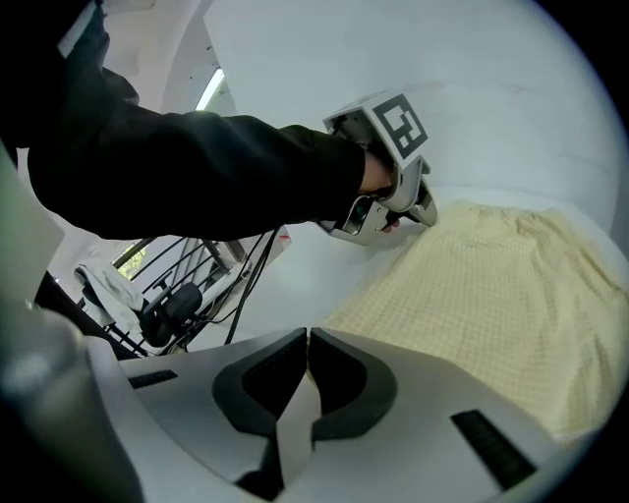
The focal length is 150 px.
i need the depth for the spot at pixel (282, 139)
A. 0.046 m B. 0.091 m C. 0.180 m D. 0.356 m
B
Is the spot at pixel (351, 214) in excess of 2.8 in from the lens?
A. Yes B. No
A
